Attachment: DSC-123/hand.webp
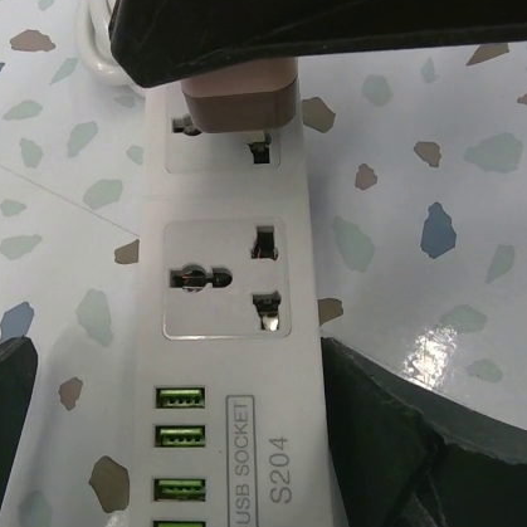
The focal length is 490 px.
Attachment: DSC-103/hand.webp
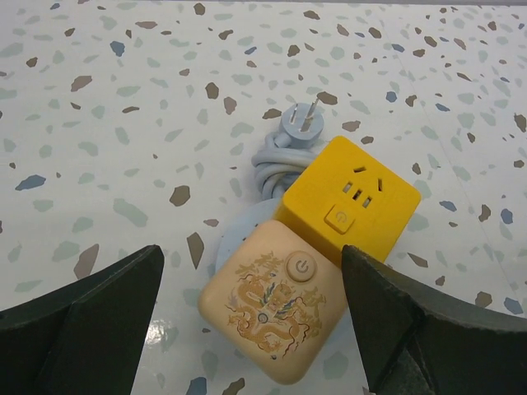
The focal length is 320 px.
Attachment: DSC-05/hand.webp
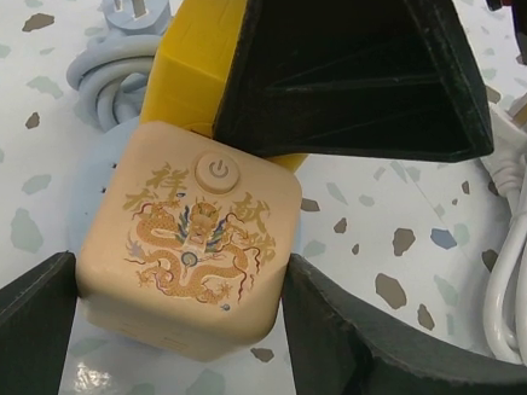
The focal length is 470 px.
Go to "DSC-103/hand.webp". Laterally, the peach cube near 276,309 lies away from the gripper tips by 0.011 m to the right.
